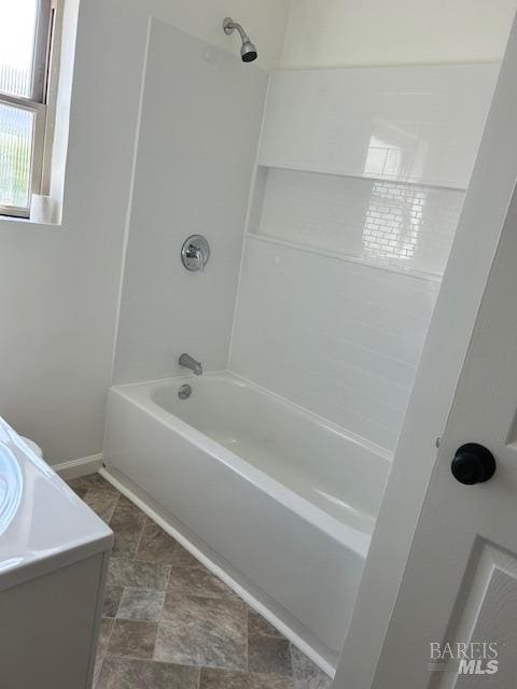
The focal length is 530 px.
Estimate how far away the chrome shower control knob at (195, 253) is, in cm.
269.7
